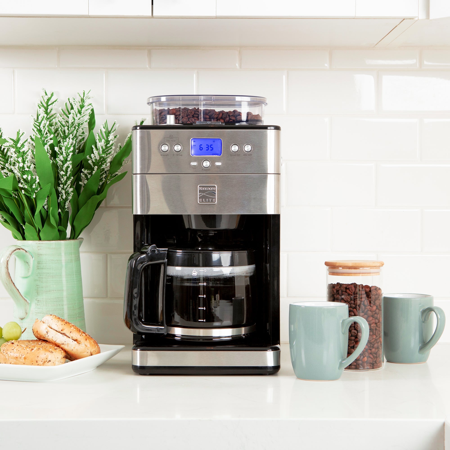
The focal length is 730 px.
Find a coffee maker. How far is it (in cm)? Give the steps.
Position in the image: (205, 237)
Edge pixels: (203, 372), (207, 95)
Apparent size = sqrt((207 - 203)**2 + (372 - 95)**2) = 277 px
True size ~ 40.9 cm
Depth = focal length * true size / apparent size = 730 * 40.9 / 277 = 107.8 cm
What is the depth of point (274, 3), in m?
1.115
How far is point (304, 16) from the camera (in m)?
1.121
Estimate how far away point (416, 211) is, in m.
1.340
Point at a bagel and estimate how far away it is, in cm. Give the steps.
Position in the image: (65, 337)
Edge pixels: (35, 321), (99, 352)
Apparent size = sqrt((99 - 35)**2 + (352 - 321)**2) = 71 px
True size ~ 10.6 cm
Depth = focal length * true size / apparent size = 730 * 10.6 / 71 = 109.0 cm
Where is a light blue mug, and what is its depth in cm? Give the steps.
Position in the image: (322, 339)
Edge pixels: (319, 379), (324, 301)
Apparent size = sqrt((324 - 319)**2 + (379 - 301)**2) = 78 px
True size ~ 11.3 cm
Depth = focal length * true size / apparent size = 730 * 11.3 / 78 = 105.8 cm
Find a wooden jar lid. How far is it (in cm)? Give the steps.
Position in the image: (354, 264)
Edge pixels: (325, 264), (383, 264)
Apparent size = 383 - 325 = 58 px
True size ~ 9.0 cm
Depth = focal length * true size / apparent size = 730 * 9.0 / 58 = 113.3 cm
